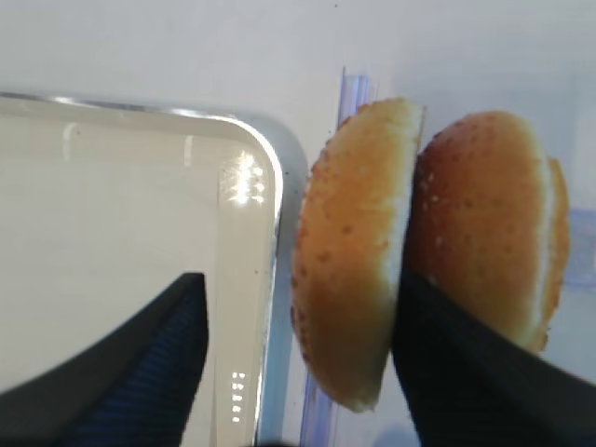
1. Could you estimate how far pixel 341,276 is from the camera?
Looks like 10.3 cm.
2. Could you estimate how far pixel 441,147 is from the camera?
Looks like 13.6 cm.
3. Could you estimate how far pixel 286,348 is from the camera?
Looks like 22.5 cm.
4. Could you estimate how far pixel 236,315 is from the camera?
Looks like 22.5 cm.
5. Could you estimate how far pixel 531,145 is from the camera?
Looks like 12.0 cm.
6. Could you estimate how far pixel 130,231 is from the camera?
Looks like 22.7 cm.
